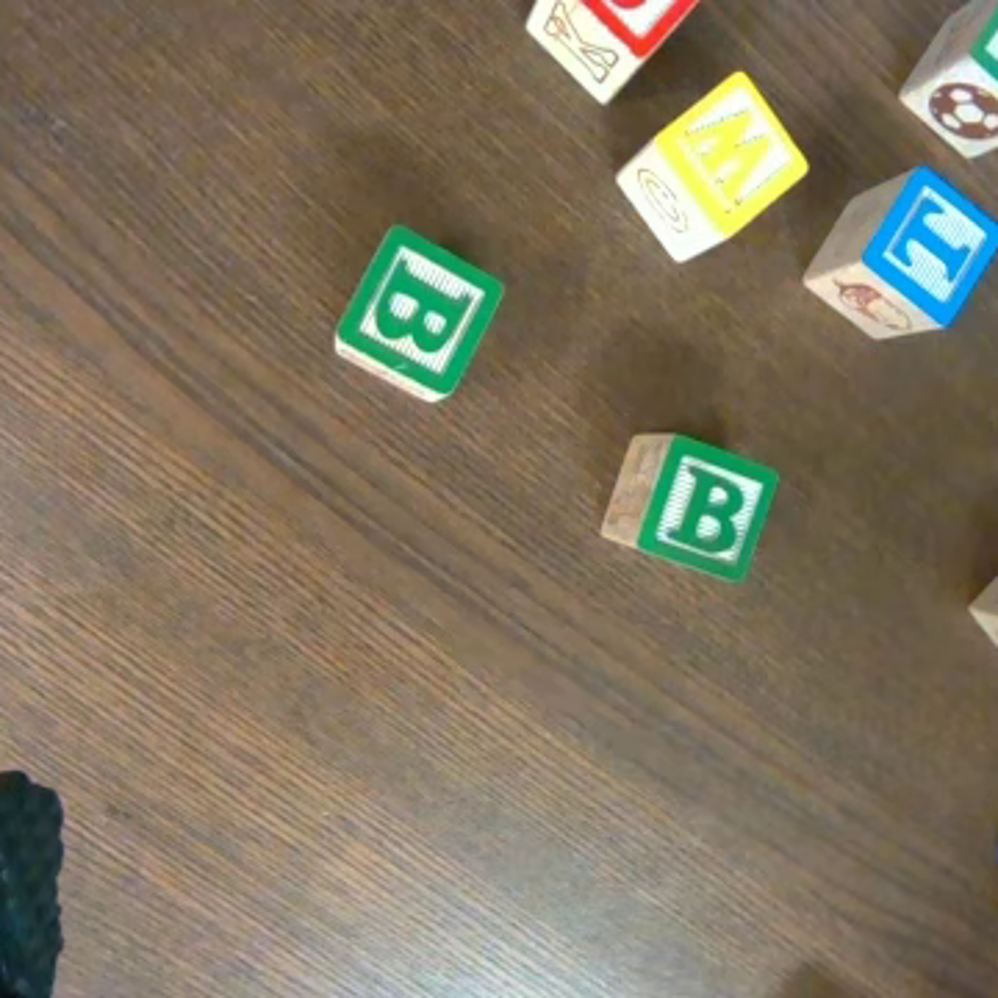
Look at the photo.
Looking at this image, is the blue-lettered cube at pixel (910,248) placed to the right or the left of the block at pixel (719,164)?
Right
From this view, does the block at pixel (719,164) appear wider than 0.02 m?
Yes
width of the blue-lettered cube at pixel (910,248) less than 0.02 m?
No
